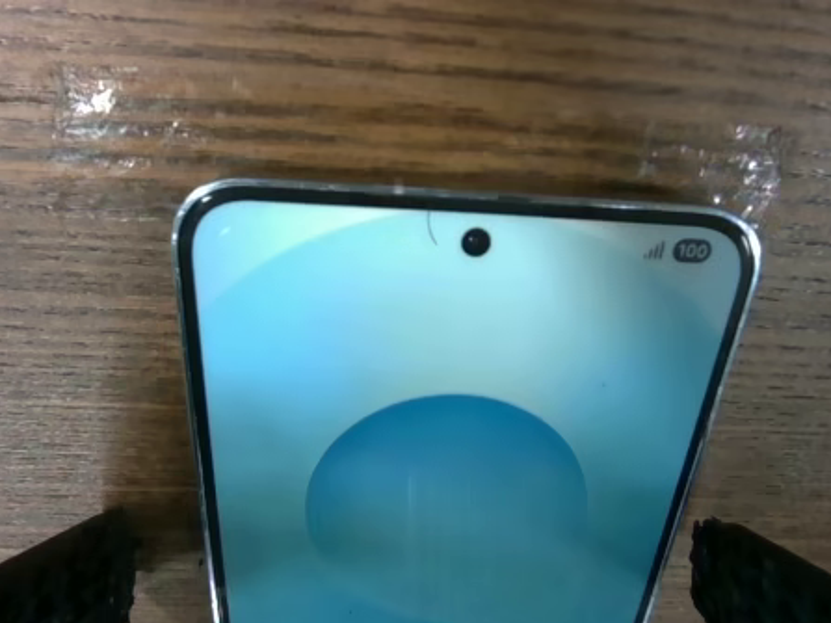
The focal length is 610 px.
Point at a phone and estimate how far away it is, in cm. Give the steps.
Pixel: (458, 346)
Edge pixels: (192, 424), (707, 424)
Size in the image = 707 - 192 = 515 px
Actual size: about 7.2 cm
Depth = focal length * actual size / size in the image = 610 * 7.2 / 515 = 8.5 cm
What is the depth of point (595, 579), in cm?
9.7
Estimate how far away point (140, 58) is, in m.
0.07
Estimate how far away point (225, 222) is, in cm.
6.9
